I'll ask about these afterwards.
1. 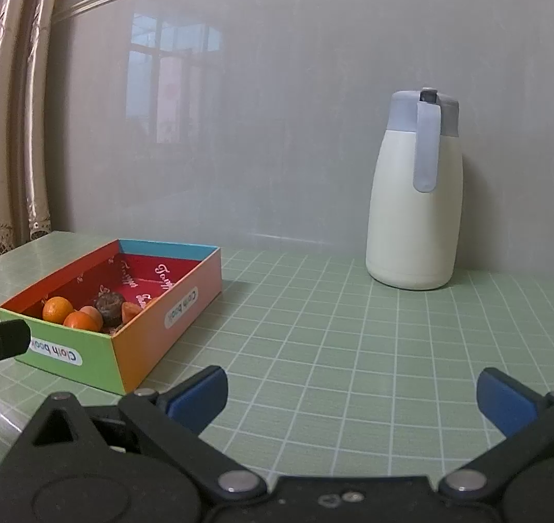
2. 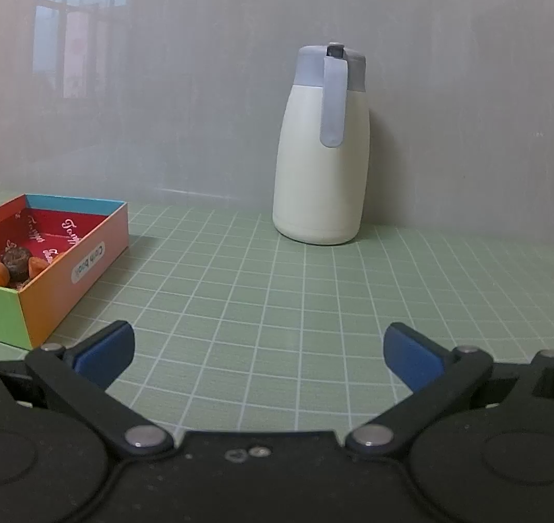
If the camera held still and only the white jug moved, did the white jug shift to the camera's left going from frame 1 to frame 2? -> yes
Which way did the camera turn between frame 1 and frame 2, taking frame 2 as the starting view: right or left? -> left
